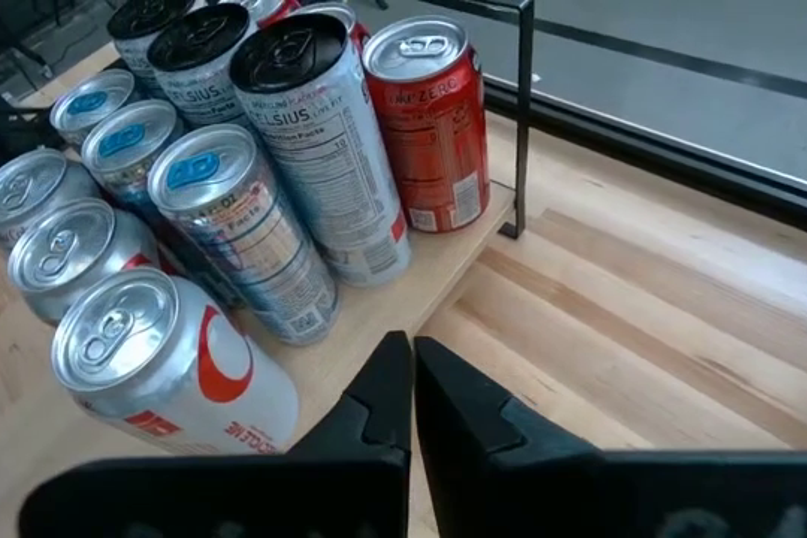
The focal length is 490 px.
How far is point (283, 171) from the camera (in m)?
0.236
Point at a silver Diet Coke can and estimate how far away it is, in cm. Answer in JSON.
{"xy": [88, 241], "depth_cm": 21.9}
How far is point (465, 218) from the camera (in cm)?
31.3
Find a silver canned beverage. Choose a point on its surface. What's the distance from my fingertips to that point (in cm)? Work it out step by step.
Where the fingertips would meet: pixel (421, 352), depth ≈ 10.9 cm
Silver canned beverage: pixel (162, 371), depth ≈ 18.1 cm
Forward = object depth - fingertip depth = 18.1 - 10.9 = 7.2 cm
Right of the fingertips ≈ -9.0 cm
Down from the fingertips ≈ 2.0 cm
Straight-line distance = sqrt(forward^2 + right^2 + down^2) = sqrt(7.2^2 + (-9.0)^2 + 2.0^2) = 11.7 cm
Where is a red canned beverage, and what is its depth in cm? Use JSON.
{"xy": [420, 60], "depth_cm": 23.9}
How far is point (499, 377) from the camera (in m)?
0.312
